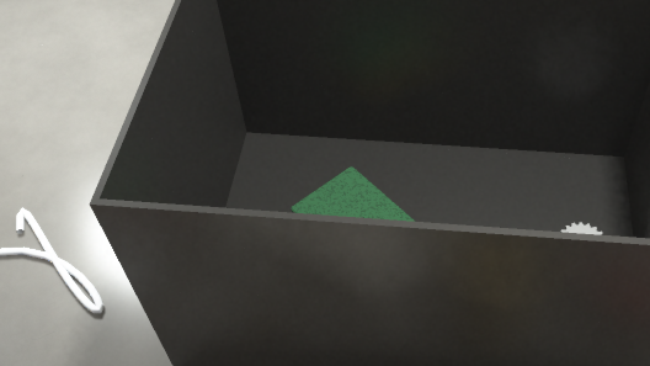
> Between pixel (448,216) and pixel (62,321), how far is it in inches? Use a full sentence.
The distance of pixel (62,321) from pixel (448,216) is about 13.6 in.
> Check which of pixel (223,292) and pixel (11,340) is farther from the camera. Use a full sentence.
Of pixel (223,292) and pixel (11,340), the one sitting further away is pixel (11,340).
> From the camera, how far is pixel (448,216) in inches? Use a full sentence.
The picture puts pixel (448,216) at a depth of 27.8 in.
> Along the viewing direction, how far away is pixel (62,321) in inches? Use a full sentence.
Pixel (62,321) sits 26.5 in from the camera.
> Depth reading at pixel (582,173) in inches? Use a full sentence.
The picture puts pixel (582,173) at a depth of 28.5 in.
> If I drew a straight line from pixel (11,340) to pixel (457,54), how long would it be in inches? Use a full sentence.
The distance separating pixel (11,340) and pixel (457,54) is roughly 17.4 in.
